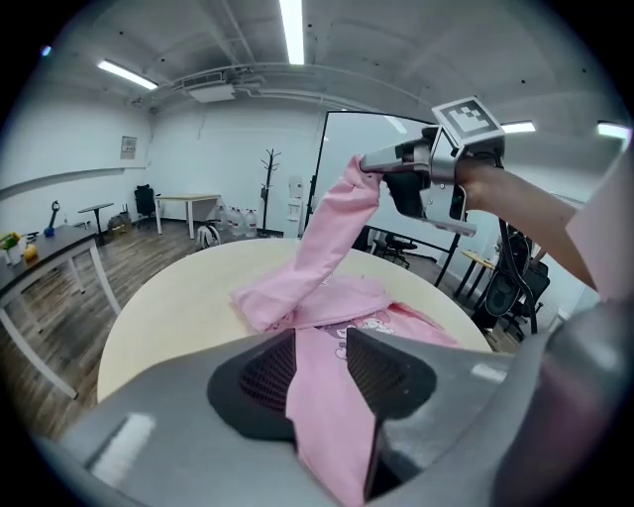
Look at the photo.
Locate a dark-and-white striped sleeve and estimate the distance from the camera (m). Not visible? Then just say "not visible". not visible
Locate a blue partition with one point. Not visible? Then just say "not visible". not visible
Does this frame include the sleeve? Yep.
